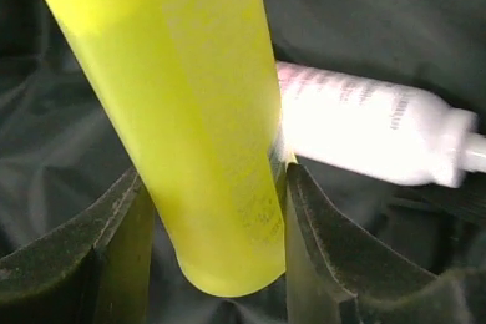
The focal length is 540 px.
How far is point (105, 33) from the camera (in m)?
0.088
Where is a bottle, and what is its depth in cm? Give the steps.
Location: (376, 127)
Edges: (383, 178), (402, 86)
Size in the image = √((402 − 383)² + (178 − 86)²) = 94 px
Actual size ≈ 4.2 cm
Distance = focal length × actual size ÷ size in the image = 540 × 4.2 ÷ 94 = 24.1 cm
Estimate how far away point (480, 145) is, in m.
0.226
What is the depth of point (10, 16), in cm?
37.3
